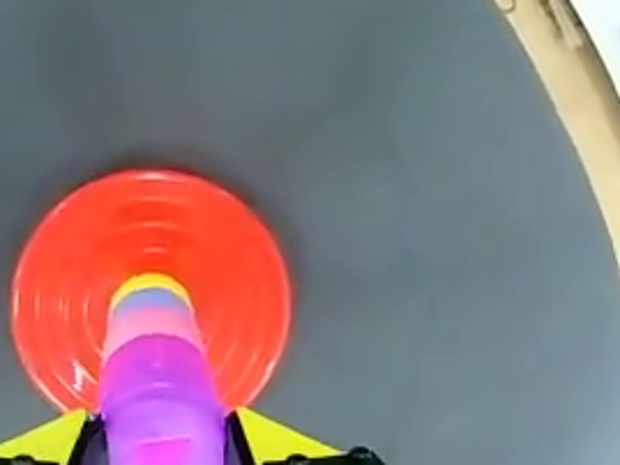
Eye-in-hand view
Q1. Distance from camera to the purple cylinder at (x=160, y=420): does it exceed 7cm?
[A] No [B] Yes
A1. B

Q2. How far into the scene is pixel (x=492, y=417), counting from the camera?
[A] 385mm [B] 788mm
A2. A

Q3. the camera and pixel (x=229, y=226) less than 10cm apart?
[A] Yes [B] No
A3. B

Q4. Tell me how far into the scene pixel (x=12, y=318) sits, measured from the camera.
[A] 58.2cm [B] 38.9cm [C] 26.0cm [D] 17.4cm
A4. C

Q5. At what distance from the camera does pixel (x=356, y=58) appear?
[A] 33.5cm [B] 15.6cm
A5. A

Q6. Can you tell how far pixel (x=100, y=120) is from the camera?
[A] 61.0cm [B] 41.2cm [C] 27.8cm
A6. C

